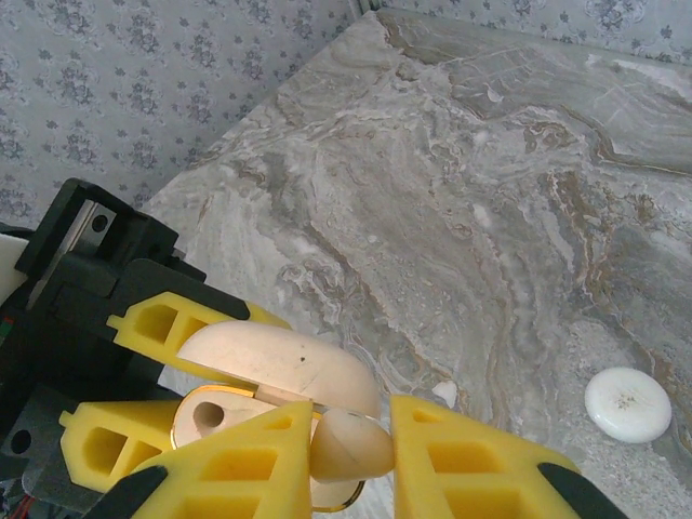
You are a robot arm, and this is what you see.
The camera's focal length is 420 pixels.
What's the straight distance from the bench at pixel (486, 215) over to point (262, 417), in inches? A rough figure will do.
15 in
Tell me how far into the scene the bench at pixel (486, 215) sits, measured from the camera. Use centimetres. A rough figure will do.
42 cm
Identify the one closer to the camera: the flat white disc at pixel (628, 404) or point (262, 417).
Point (262, 417)
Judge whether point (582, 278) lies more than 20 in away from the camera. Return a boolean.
False
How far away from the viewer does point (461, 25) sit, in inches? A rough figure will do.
24 in
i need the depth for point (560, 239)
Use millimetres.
378 mm
